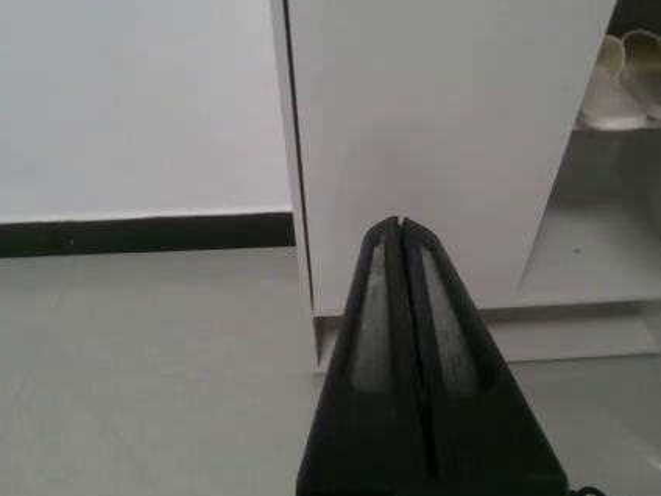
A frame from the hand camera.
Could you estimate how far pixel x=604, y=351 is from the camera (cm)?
67.1
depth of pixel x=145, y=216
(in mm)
785
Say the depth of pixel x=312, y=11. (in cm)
33.9
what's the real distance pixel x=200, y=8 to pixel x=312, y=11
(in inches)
12.0
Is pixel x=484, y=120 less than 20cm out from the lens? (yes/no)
no
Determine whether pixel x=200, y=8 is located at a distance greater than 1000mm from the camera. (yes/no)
no
